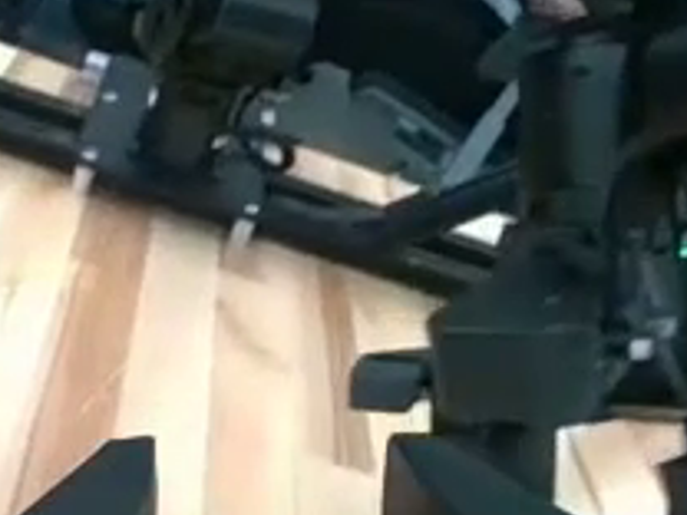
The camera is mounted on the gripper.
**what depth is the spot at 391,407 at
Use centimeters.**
41 cm

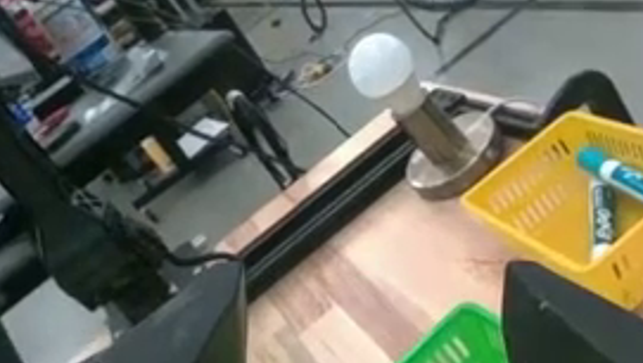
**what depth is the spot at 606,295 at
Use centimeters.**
45 cm

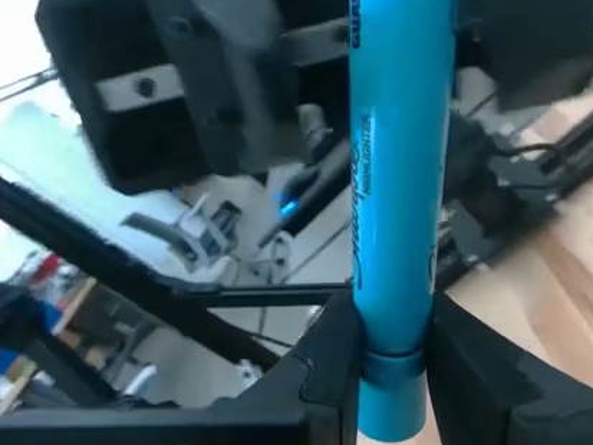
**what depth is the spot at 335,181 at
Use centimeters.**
99 cm

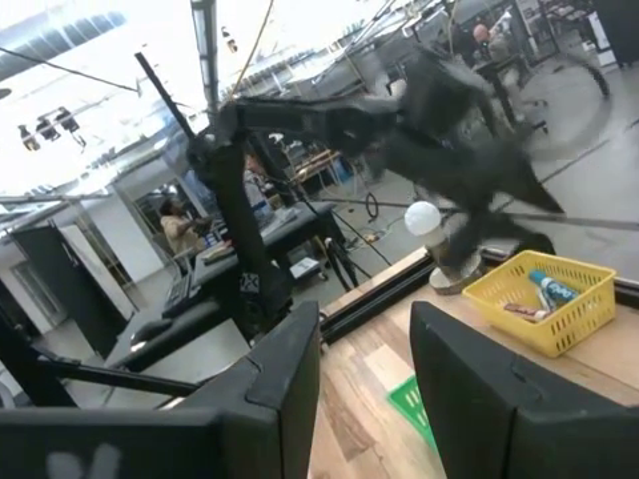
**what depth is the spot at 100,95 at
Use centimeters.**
400 cm

